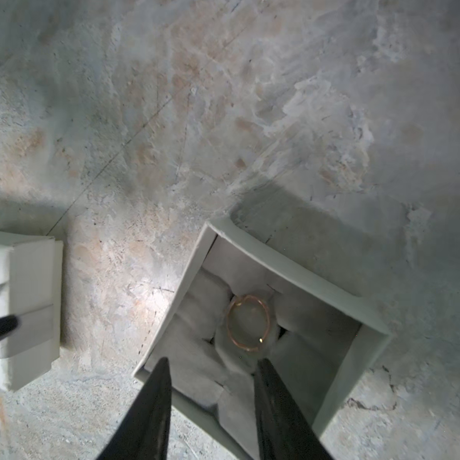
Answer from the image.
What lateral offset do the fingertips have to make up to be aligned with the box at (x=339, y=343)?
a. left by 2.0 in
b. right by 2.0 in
b
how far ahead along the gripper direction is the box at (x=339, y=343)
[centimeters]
1.1 cm
